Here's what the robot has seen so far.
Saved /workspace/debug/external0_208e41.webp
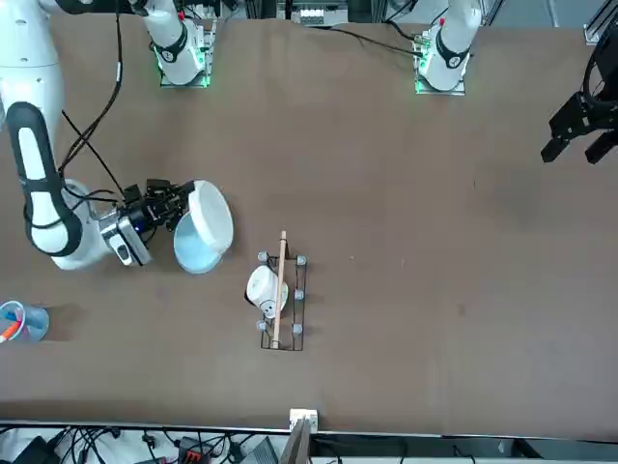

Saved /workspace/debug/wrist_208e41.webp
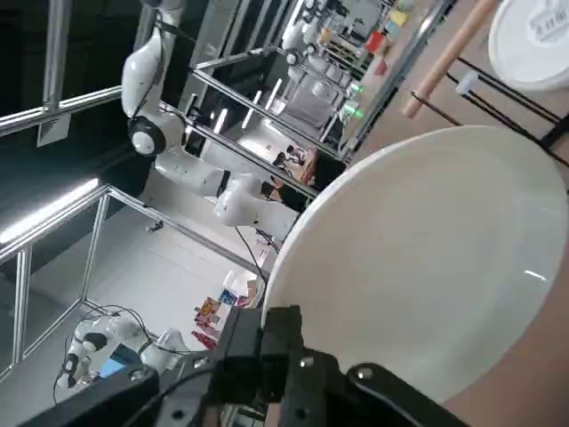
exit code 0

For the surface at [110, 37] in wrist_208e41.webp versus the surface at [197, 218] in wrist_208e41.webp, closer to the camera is the surface at [110, 37] in wrist_208e41.webp.
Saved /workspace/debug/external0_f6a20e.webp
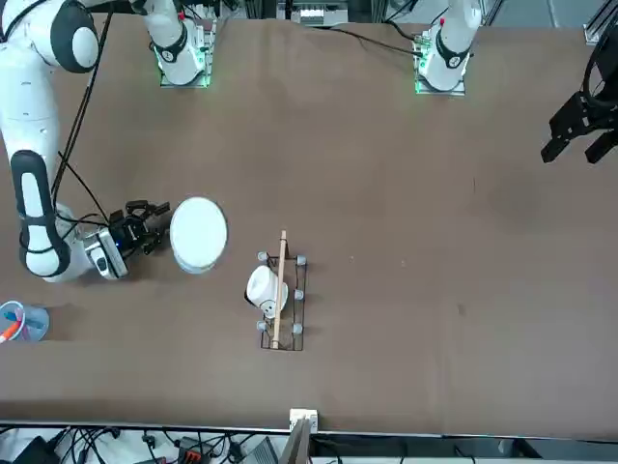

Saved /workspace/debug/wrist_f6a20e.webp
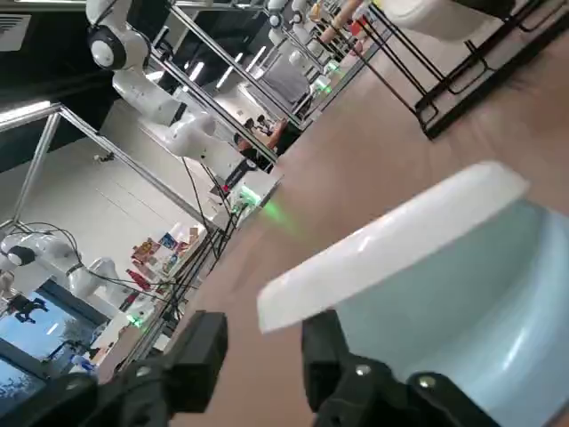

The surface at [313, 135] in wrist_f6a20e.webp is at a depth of 1.35 m.
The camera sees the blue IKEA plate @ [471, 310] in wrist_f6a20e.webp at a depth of 0.16 m.
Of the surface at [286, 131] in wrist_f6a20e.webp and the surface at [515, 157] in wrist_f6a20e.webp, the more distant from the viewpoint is the surface at [286, 131] in wrist_f6a20e.webp.
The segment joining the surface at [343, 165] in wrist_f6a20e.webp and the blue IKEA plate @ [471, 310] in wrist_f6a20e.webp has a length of 0.52 m.
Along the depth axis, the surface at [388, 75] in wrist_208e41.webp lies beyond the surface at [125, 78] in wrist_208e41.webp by 1.08 m.
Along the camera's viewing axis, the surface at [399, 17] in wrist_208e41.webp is 2.35 m out.
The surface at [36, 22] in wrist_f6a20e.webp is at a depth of 3.93 m.
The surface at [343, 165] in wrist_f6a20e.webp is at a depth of 0.66 m.
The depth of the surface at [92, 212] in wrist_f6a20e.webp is 4.91 m.
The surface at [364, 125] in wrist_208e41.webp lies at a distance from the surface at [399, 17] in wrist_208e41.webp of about 0.90 m.
